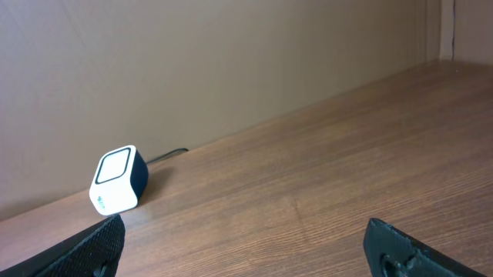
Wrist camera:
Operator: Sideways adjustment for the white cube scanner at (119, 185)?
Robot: Estimate: 9.4 in left.
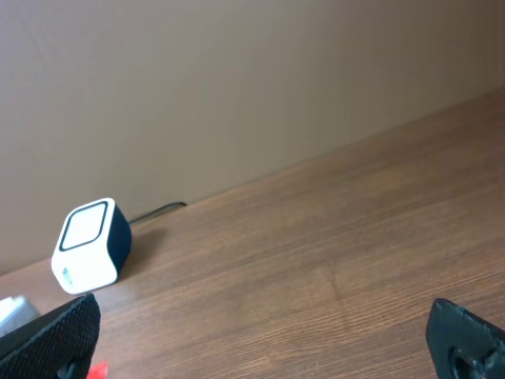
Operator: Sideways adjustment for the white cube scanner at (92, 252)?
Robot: Estimate: 9.4 in left.
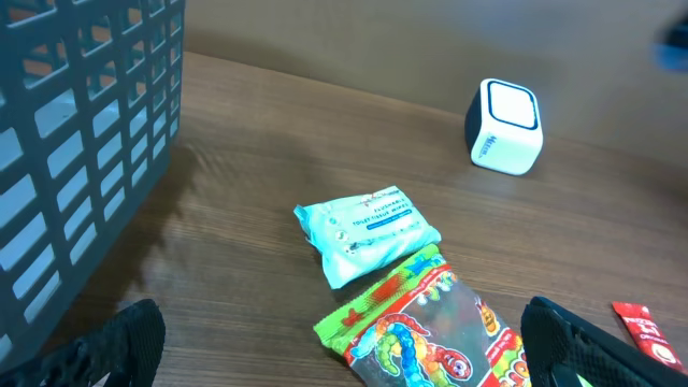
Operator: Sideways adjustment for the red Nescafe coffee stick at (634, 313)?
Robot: Estimate: 11.0 in right.
